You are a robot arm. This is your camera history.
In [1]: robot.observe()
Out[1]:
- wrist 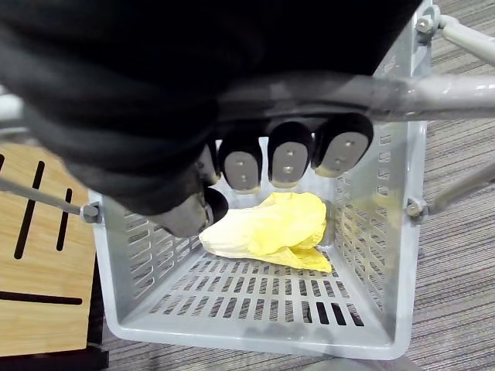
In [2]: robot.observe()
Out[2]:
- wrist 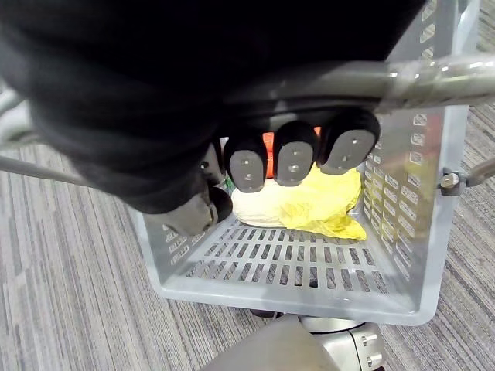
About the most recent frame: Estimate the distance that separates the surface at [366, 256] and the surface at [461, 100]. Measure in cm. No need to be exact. Close to 25 centimeters.
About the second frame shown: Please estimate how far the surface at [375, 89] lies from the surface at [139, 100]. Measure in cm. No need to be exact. Estimated: 6 centimeters.
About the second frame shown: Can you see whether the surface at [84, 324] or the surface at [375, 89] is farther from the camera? Probably the surface at [84, 324].
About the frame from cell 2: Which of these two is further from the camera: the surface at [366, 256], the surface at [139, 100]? The surface at [366, 256] is more distant.
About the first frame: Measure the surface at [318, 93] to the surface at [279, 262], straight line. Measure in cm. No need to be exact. Straight line: 29 centimeters.
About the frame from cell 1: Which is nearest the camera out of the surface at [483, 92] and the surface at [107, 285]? Going with the surface at [483, 92].
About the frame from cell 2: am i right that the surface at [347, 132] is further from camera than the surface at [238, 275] No.
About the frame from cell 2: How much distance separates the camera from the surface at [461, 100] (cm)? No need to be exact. Maybe 7 centimeters.
